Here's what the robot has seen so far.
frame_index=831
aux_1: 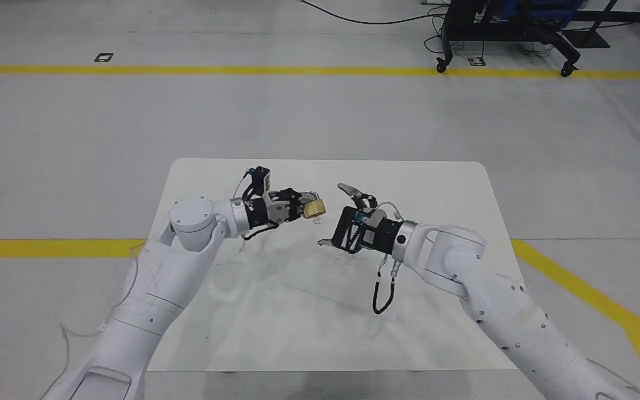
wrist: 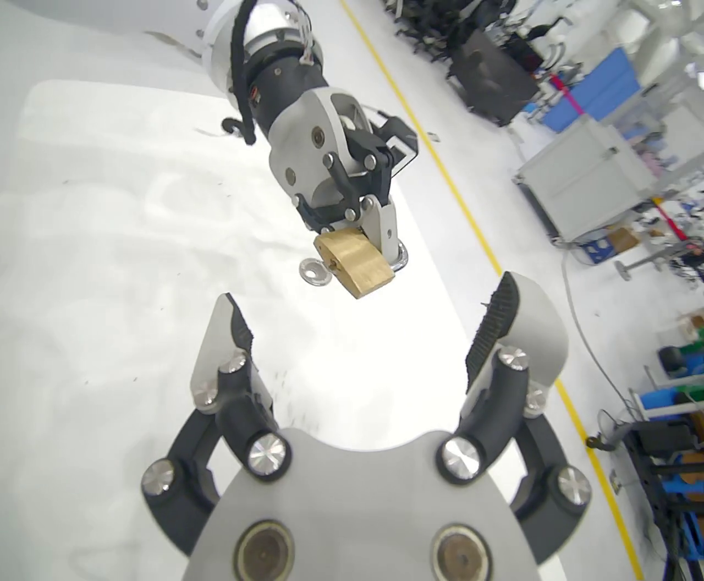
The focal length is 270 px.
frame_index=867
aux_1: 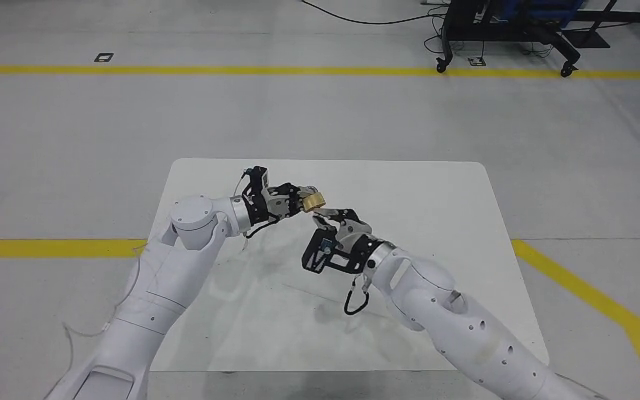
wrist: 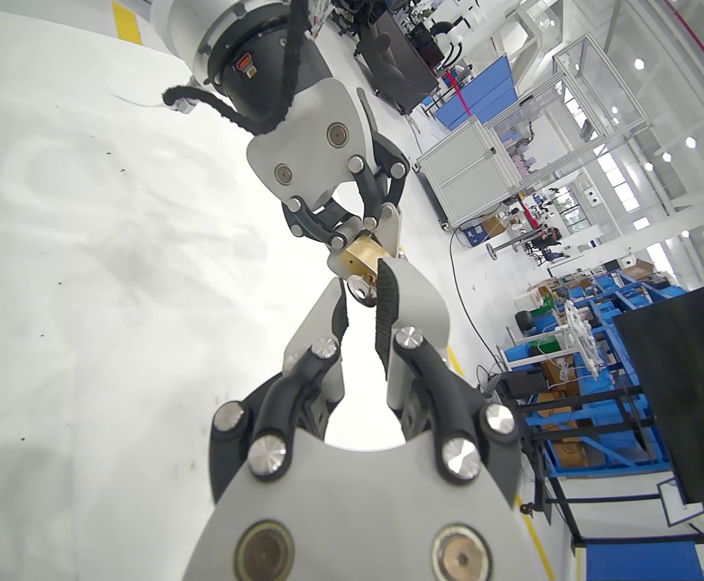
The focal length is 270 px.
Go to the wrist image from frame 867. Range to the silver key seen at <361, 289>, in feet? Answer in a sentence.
From the look of it, the silver key seen at <361, 289> is 0.5 ft from the camera.
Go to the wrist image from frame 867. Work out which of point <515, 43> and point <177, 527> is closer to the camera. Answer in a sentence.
Of point <515, 43> and point <177, 527>, the shallower in depth is point <177, 527>.
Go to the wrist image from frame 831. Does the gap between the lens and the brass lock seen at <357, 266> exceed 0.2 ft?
Yes.
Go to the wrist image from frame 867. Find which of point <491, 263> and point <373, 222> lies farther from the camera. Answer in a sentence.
Between point <491, 263> and point <373, 222>, the one lying at greater depth is point <491, 263>.
